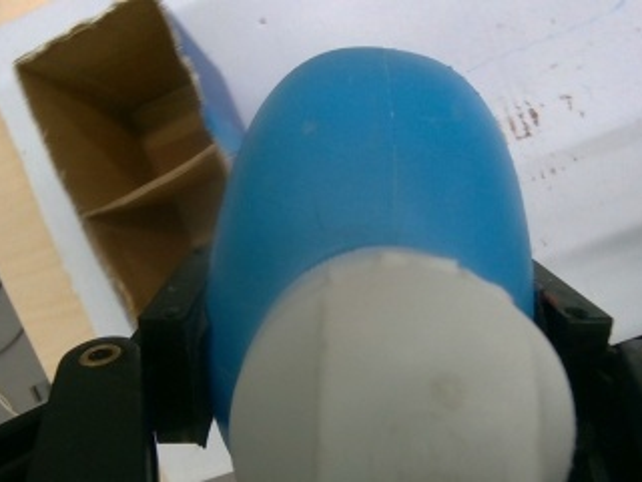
The direct distance between the bottle at column 376, row 201 and the white cap at column 406, row 370 works out to 2.6 cm.
Between pixel column 548, row 221 and the white cap at column 406, row 370, the lens is nearest to the white cap at column 406, row 370.
The camera is separated from the bottle at column 376, row 201 by 6.5 cm.
